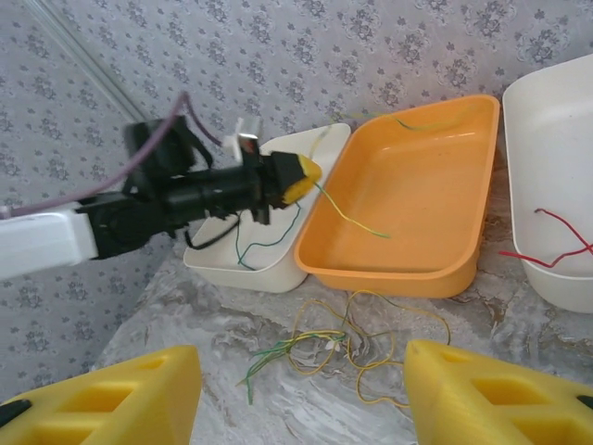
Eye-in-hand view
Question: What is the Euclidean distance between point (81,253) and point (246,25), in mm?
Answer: 500

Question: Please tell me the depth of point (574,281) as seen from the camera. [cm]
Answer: 30.7

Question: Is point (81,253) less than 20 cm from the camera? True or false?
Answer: false

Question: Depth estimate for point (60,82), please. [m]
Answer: 0.780

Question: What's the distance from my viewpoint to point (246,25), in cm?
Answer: 64.6

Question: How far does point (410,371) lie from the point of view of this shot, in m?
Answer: 0.090

